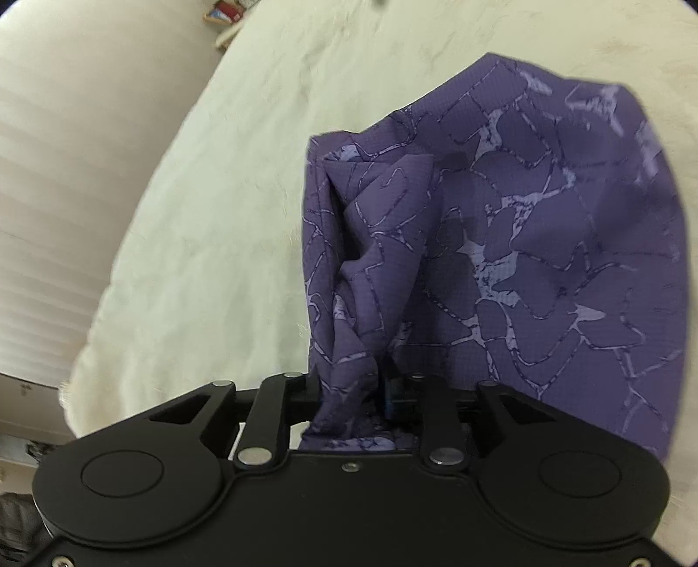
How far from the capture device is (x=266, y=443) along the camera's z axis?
62 mm

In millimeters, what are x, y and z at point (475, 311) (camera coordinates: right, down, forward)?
(60, 9, 152)

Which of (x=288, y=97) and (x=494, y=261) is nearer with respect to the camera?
(x=494, y=261)

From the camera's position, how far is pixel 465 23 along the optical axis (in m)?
0.237

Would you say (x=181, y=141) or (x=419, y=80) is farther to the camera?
(x=181, y=141)

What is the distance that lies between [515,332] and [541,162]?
0.315 ft

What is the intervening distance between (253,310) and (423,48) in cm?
31.0

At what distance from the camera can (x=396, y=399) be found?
0.302 feet

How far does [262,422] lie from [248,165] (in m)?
0.349

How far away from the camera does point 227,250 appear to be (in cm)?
31.9

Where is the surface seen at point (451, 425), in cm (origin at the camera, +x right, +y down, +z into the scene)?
(2.3, 3.1, 6.9)

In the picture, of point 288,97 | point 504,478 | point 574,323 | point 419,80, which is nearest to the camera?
point 504,478

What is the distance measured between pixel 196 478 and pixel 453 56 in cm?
33.8

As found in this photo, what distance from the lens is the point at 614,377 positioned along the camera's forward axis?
10.6 cm

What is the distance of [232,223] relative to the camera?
1.078 feet

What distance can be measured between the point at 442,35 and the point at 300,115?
0.183 meters

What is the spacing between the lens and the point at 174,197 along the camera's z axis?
1.458 feet

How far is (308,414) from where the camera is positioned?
94 mm

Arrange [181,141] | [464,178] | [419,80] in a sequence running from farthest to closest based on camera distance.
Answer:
[181,141] > [419,80] > [464,178]

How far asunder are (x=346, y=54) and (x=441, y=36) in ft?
0.431

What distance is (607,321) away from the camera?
11.4 centimetres

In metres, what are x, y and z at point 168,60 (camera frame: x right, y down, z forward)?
(-0.770, -0.972, 0.933)
